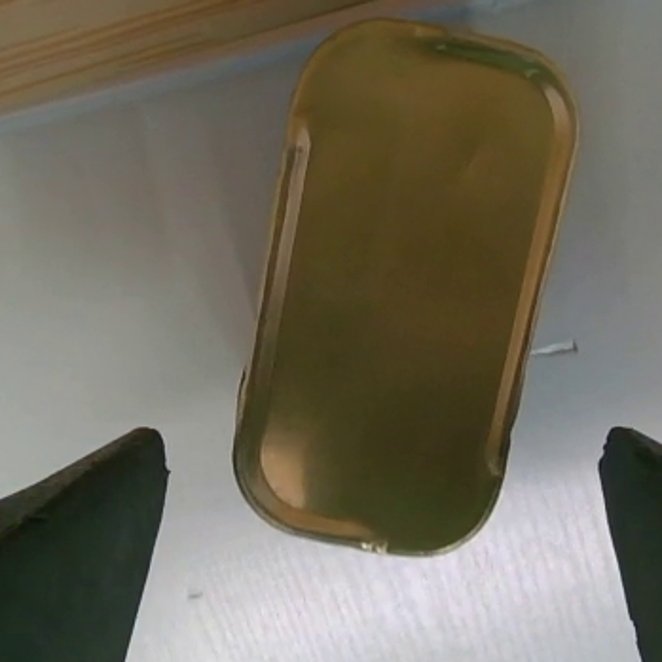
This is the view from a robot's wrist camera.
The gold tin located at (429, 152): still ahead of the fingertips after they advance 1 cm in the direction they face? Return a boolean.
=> true
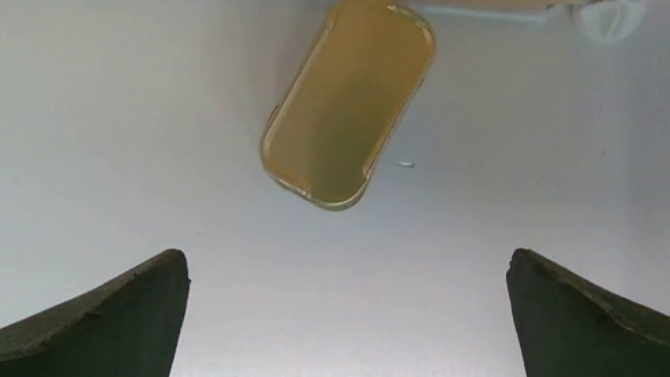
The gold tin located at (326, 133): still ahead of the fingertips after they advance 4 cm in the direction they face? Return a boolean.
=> true
